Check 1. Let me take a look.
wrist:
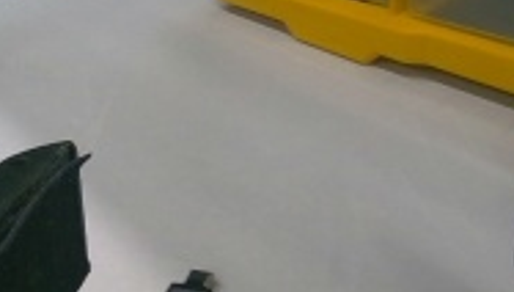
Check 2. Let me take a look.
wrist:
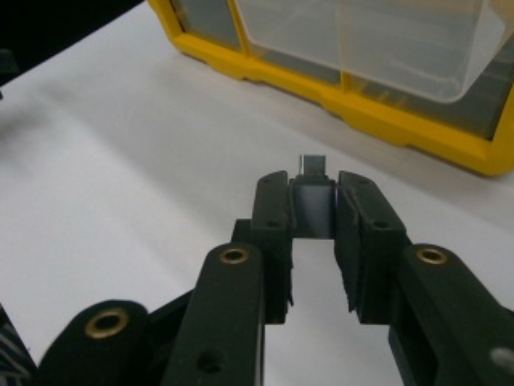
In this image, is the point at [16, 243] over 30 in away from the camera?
No.
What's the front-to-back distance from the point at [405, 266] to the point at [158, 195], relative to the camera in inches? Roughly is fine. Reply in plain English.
About 9 in.
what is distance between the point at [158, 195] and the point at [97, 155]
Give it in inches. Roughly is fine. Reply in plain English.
Estimated: 4 in.
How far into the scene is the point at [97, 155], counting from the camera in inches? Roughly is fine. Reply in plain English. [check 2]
About 14 in from the camera.
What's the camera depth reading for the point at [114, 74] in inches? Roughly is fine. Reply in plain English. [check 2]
Approximately 18 in.
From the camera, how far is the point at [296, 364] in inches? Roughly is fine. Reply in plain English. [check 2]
It's 8 in away.
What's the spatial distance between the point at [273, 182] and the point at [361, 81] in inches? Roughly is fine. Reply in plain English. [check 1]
It comes to 3 in.
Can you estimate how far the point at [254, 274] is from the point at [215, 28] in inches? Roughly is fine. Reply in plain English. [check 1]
Around 8 in, point to point.
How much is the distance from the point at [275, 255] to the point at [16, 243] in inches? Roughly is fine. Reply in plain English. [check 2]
It's about 12 in.
